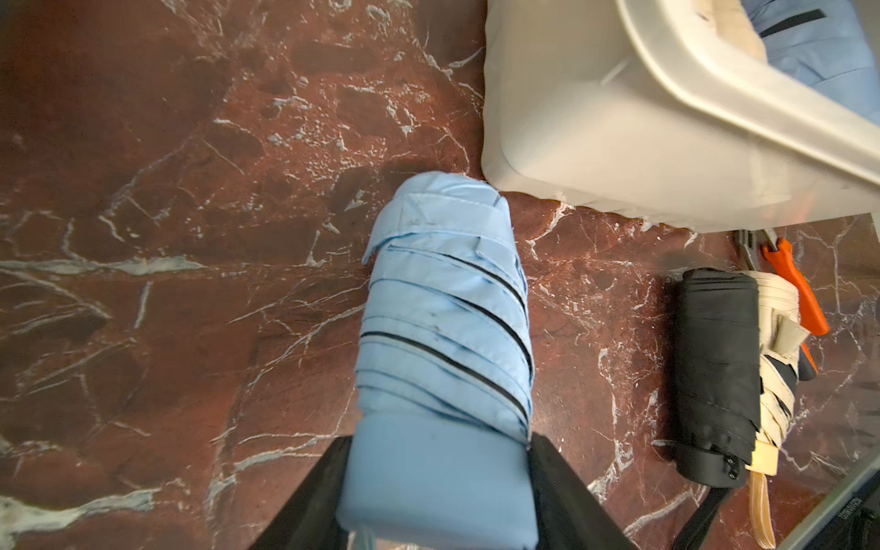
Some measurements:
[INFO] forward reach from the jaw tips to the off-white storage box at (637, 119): 6.8 centimetres
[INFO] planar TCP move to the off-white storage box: 7.6 centimetres to the right, 8.4 centimetres up
